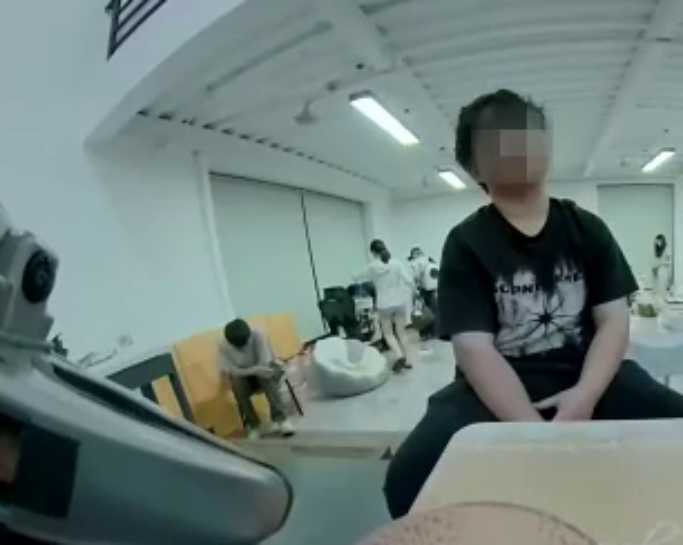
In this picture, how far from the camera is the point at x=313, y=182 in metres? Number only.

4.49

Could you estimate how far the point at x=469, y=414 is from the camera in metres? Number only.

0.57

Is the point at x=190, y=340 farther from the camera than the point at x=376, y=204? Return a boolean.

False

I need to know if the point at x=382, y=391 is closer than 1 metre to the camera. Return a boolean.

False

Can you tell how far the point at x=331, y=197 is from the camera in metres? Number only.

5.04

Say the depth of the point at x=300, y=467. I need it in metres. Number only.

1.78

Could you tell me how far apart the point at x=469, y=414 and the point at x=382, y=391 really are in metres? Number only.

2.70

For the log: distance between the point at x=313, y=182 and the point at x=331, y=197 in metres? Number only.

0.59

